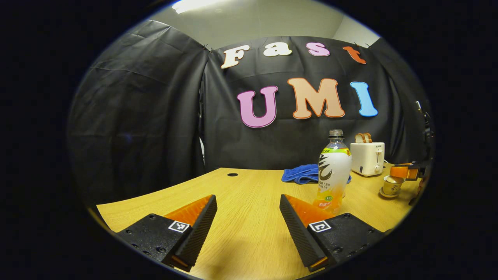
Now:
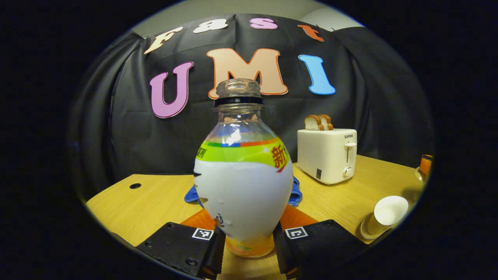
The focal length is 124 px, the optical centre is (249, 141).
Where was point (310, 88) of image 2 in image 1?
[360, 111]
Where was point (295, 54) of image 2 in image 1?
[348, 81]
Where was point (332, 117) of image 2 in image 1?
[372, 134]
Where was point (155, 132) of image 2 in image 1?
[244, 136]
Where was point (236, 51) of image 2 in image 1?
[307, 81]
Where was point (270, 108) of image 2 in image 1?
[333, 127]
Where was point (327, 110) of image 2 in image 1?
[370, 128]
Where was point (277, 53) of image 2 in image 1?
[335, 82]
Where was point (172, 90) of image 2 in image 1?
[260, 107]
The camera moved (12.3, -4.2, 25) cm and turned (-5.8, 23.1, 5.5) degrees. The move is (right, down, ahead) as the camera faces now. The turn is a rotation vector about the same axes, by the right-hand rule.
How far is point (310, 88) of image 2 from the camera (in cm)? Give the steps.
In image 1: (360, 111)
Lens distortion: too large to triangulate
Depth by eye: about 56.7 cm
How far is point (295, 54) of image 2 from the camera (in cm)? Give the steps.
In image 1: (348, 81)
Lens distortion: too large to triangulate
Depth by eye: about 53.9 cm
